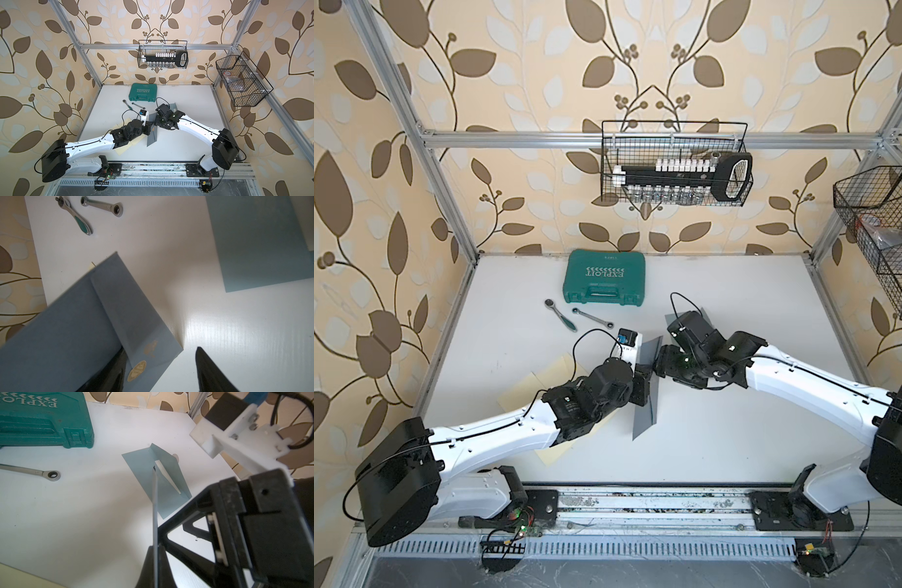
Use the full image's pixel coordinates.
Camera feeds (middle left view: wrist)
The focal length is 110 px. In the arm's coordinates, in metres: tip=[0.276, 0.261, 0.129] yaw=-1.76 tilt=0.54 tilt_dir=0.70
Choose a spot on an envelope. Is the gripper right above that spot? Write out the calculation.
Envelope: at (68, 331)
Spot straight below the gripper: (188, 313)
Offset right in the image: about -0.045 m
Offset up in the image: about 0.028 m, after correcting for the viewing angle (in raw pixels, the point is below the landing spot)
Image right, in the arm's axes = (cos(yaw), sin(yaw)) = (cos(-1.76), sin(-1.76)) = (-0.188, -0.982)
Image up, in the arm's axes = (-sin(yaw), cos(yaw)) = (0.982, -0.188)
Move = offset right * image right + offset up * image up = -0.045 * (-0.188, -0.982) + 0.028 * (0.982, -0.188) = (0.036, 0.039) m
New position = tip + move = (0.276, 0.261) + (0.036, 0.039) = (0.312, 0.300) m
Length of the move = sqrt(0.036^2 + 0.039^2) = 0.053 m
Lined up (within 0.02 m)? 0.053 >= 0.02, so no
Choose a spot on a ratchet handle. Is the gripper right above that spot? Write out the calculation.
Ratchet handle: at (74, 216)
Spot straight below the gripper: (188, 313)
Offset right in the image: about -0.310 m
Offset up in the image: about 0.213 m
Image right, in the arm's axes = (cos(yaw), sin(yaw)) = (cos(-1.76), sin(-1.76)) = (-0.188, -0.982)
Image up, in the arm's axes = (-sin(yaw), cos(yaw)) = (0.982, -0.188)
Move = offset right * image right + offset up * image up = -0.310 * (-0.188, -0.982) + 0.213 * (0.982, -0.188) = (0.267, 0.264) m
New position = tip + move = (0.276, 0.261) + (0.267, 0.264) = (0.543, 0.525) m
Length of the move = sqrt(0.267^2 + 0.264^2) = 0.375 m
Lined up (within 0.02 m)? 0.375 >= 0.02, so no
